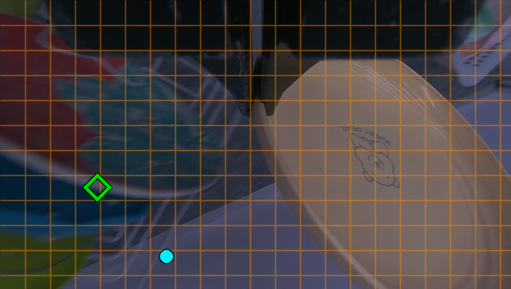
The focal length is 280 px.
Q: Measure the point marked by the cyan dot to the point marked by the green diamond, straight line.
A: 34.0 centimeters
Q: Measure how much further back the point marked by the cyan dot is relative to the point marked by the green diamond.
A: 29.8 centimeters
